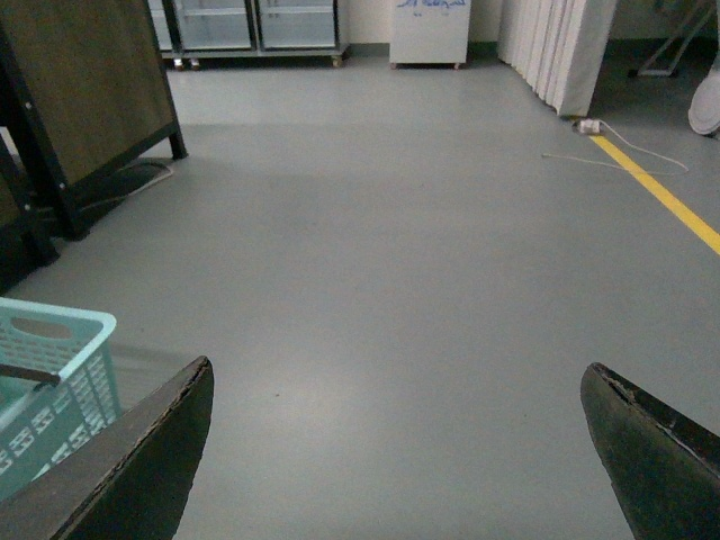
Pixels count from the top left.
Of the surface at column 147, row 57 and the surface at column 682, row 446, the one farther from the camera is the surface at column 147, row 57.
